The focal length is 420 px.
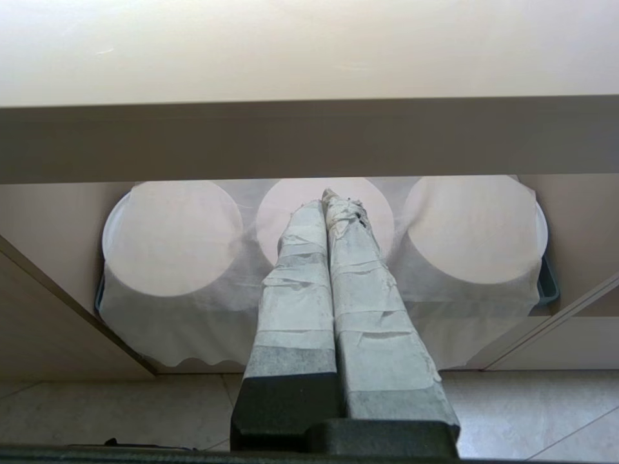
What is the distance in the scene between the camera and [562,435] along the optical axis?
1.002m

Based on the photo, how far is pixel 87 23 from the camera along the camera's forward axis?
0.338 metres

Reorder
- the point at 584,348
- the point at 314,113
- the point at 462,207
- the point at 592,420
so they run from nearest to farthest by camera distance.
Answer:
the point at 314,113 → the point at 462,207 → the point at 584,348 → the point at 592,420

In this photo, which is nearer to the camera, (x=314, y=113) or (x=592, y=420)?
(x=314, y=113)

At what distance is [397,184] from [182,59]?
529 mm

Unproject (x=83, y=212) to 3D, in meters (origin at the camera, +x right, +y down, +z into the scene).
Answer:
(-0.370, -0.031, 0.657)

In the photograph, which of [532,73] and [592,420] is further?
[592,420]

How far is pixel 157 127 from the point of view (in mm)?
307

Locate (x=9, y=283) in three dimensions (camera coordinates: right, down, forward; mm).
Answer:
(-401, 69, 529)

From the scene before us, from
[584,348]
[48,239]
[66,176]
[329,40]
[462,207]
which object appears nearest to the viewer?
[329,40]

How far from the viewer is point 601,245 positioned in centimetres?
62.3

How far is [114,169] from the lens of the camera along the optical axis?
360mm

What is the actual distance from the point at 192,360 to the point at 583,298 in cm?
77.8

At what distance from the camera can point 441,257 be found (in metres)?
0.700

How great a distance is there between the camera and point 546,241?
2.318ft

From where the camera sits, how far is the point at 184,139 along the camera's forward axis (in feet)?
1.053

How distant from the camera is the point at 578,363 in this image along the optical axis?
1.035 m

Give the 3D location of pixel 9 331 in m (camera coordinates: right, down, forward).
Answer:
(-0.523, 0.174, 0.688)

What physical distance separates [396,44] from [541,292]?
1.870ft

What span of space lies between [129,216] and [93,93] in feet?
1.552

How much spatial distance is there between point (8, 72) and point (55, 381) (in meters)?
0.963

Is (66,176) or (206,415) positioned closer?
(66,176)

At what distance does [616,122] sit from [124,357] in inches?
34.53
